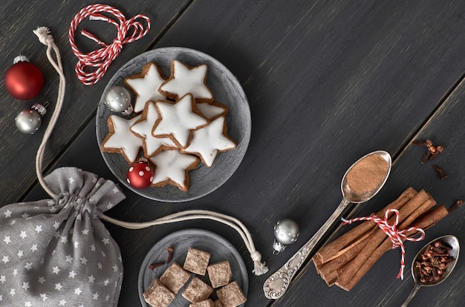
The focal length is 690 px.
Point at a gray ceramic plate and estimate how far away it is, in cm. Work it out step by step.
Position in the image: (220, 93)
Endpoints: (176, 47), (197, 196)
Apparent size = √((197 - 176)² + (196 - 47)²) = 150 px
Physical size ≈ 11.4 cm
Depth = focal length × physical size / apparent size = 690 × 11.4 / 150 = 52.4 cm
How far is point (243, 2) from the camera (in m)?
0.539
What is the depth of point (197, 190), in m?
0.524
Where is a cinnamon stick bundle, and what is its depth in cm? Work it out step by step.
Position in the image: (374, 239)
Endpoints: (320, 275), (433, 199)
Apparent size = √((433 - 320)² + (275 - 199)²) = 136 px
Physical size ≈ 10.2 cm
Depth = focal length × physical size / apparent size = 690 × 10.2 / 136 = 51.7 cm
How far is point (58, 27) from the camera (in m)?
0.537
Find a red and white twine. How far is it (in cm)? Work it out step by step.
Position in the image: (391, 233)
Endpoints: (341, 219), (420, 240)
Apparent size = √((420 - 341)² + (240 - 219)²) = 82 px
Physical size ≈ 6.1 cm
Depth = focal length × physical size / apparent size = 690 × 6.1 / 82 = 51.3 cm
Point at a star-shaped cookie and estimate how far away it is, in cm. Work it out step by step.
Position in the image: (146, 131)
Endpoints: (145, 104), (156, 153)
Apparent size = √((156 - 145)² + (153 - 104)²) = 50 px
Physical size ≈ 3.7 cm
Depth = focal length × physical size / apparent size = 690 × 3.7 / 50 = 51.1 cm
